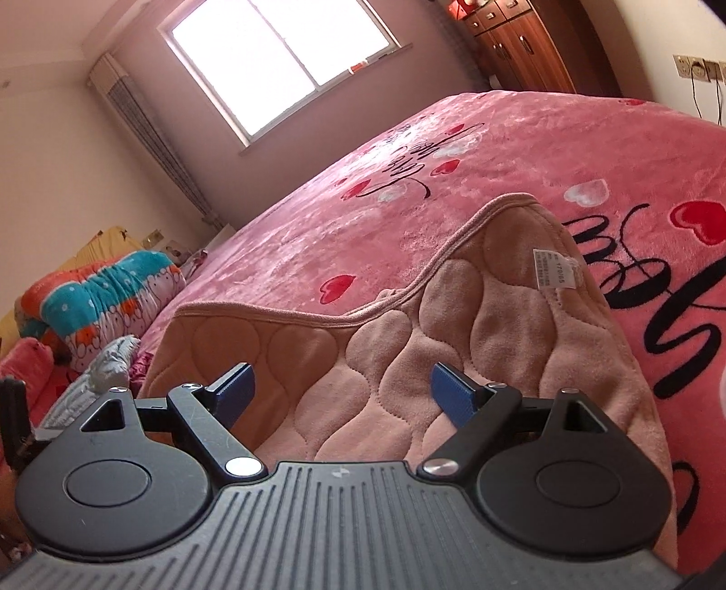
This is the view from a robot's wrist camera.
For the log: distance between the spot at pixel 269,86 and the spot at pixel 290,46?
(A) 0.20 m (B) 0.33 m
(B)
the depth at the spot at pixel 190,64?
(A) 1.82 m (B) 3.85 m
(A)
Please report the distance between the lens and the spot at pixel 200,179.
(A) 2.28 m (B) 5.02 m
(A)
